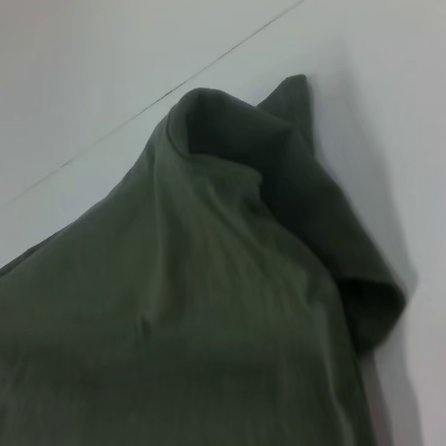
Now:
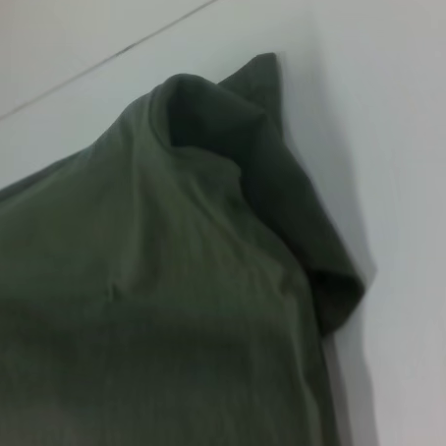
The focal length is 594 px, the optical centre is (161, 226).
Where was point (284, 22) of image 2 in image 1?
[313, 46]
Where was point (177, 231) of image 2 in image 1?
[201, 248]
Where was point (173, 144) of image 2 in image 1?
[190, 152]
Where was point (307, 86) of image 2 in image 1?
[338, 102]
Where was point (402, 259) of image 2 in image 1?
[444, 263]
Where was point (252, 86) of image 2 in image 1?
[283, 109]
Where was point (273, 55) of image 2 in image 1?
[303, 76]
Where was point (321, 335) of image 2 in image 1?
[357, 352]
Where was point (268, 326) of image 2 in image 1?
[300, 346]
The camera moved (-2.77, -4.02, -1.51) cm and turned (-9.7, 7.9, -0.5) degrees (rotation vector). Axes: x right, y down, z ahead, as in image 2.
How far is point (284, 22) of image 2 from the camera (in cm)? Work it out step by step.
Same point in image 1: (313, 46)
Lens distortion: small
Without the rotation = (313, 46) rotated by (9.7, -7.9, 0.5) degrees = (237, -63)
Disparity in y = -63 - 22 = -85 px
Pixels from centre = -63 - 226 = -289 px
Depth = (focal length · move down - pixels from centre · move ahead) / disparity = (594 · (-4.02) - (-289) · (-1.51)) / (-85) = (-2387.88 - 436.39) / (-85) = -2824.27 / (-85) = 33.2 cm
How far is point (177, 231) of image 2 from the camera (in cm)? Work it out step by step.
Same point in image 1: (201, 248)
Lens distortion: small
Without the rotation = (201, 248) rotated by (9.7, -7.9, 0.5) degrees = (119, 147)
Disparity in y = 147 - 231 = -84 px
Pixels from centre = 147 - 226 = -79 px
Depth = (focal length · move down - pixels from centre · move ahead) / disparity = (594 · (-4.02) - (-79) · (-1.51)) / (-84) = (-2387.88 - 119.29) / (-84) = -2507.17 / (-84) = 29.8 cm
